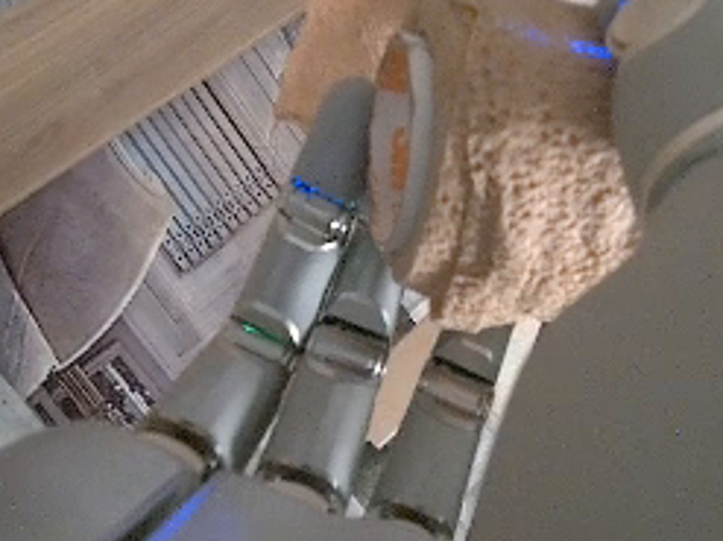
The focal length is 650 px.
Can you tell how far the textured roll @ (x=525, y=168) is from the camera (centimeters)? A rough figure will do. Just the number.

10

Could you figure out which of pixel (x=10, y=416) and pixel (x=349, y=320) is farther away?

pixel (x=10, y=416)

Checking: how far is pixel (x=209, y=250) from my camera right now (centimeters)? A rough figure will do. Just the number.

73

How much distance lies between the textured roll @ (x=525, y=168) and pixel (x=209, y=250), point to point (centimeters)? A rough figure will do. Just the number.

66

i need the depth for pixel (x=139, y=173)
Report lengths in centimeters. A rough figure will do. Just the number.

73

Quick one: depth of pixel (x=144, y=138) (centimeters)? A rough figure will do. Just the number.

73

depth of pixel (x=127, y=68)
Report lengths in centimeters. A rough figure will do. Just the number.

61

